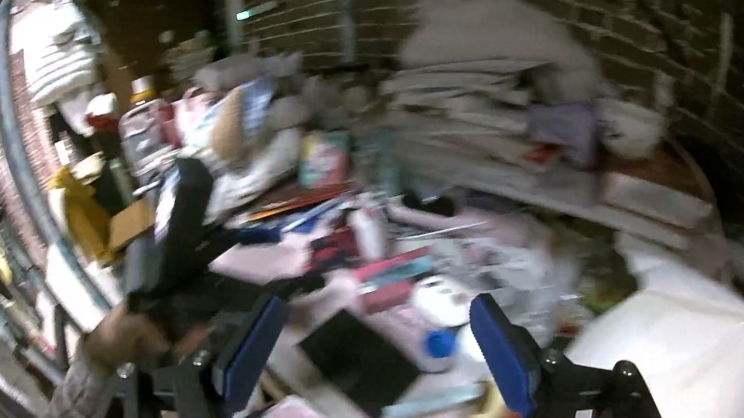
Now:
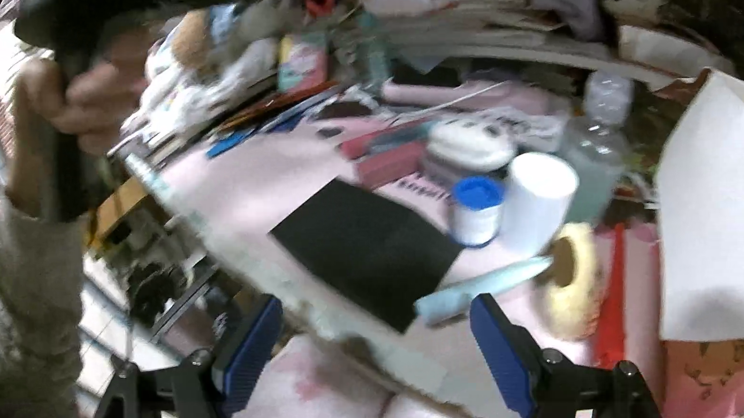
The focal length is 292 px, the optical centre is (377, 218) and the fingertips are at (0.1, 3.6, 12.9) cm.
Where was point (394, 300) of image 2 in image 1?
[373, 402]
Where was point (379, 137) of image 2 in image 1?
[380, 270]
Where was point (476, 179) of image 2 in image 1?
[441, 332]
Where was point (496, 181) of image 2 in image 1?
[455, 333]
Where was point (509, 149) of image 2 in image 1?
[468, 315]
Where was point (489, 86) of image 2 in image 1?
[480, 219]
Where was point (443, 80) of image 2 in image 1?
[442, 206]
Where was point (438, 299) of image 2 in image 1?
[401, 407]
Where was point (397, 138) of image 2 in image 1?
[394, 270]
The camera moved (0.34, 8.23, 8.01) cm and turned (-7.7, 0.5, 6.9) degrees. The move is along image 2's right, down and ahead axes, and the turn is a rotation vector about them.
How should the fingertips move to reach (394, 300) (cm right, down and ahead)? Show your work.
Same point in image 1: (373, 402)
Lens distortion: too large to triangulate
Depth by eye: about 14.7 cm
Right of the camera = (x - centre x) * depth / focal length = (394 - 377) * 14.7 / 292 = 0.9 cm
Down from the camera = (y - centre y) * depth / focal length = (300 - 218) * 14.7 / 292 = 4.1 cm
Offset = (right, down, depth) - fingertips = (0.9, 4.1, 14.7) - (0.1, 3.6, 12.9) = (0.8, 0.5, 1.8) cm
If I closed now, would that point be between the fingertips? no
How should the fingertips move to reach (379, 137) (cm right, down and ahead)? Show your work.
Same point in image 1: (380, 270)
Lens distortion: small
Corrected for the turn = (380, 270) rotated by (7.7, -0.5, -6.9) degrees = (381, 230)
Disparity in y = 230 - 137 = 93 px
Pixels from centre = 230 - 218 = 12 px
Depth = (focal length * move down - pixels from centre * move ahead) / disparity = (292 * 8.23 - 12 * 8.01) / 93 = (2403.16 - 96.12) / 93 = 2307.04 / 93 = 24.8 cm
Right of the camera: about 0.2 cm
Down from the camera: about -7.1 cm
Offset = (right, down, depth) - fingertips = (0.2, -7.1, 24.8) - (0.1, 3.6, 12.9) = (0.1, -10.7, 11.9) cm
If I closed now, would that point be between the fingertips? no
